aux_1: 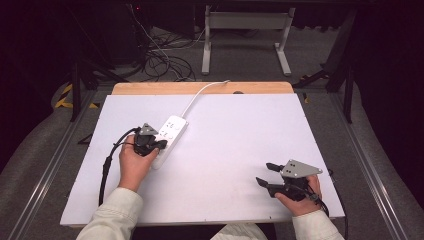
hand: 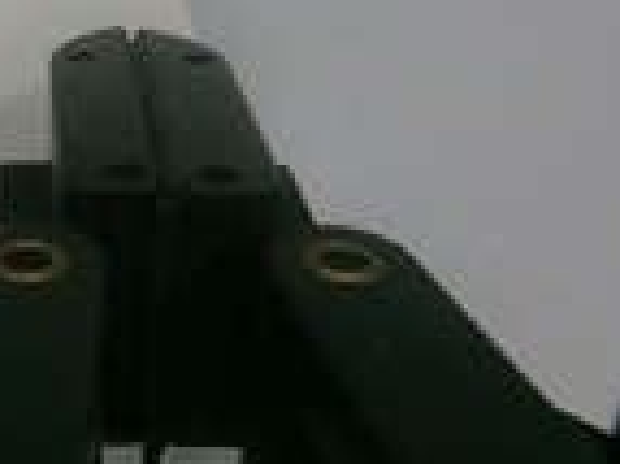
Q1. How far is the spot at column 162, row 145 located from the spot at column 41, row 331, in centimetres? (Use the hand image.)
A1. 2.6

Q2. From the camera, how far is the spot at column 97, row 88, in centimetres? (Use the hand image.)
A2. 9.2

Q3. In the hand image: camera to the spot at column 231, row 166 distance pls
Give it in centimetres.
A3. 8.4

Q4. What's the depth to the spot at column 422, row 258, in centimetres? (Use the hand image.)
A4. 15.4

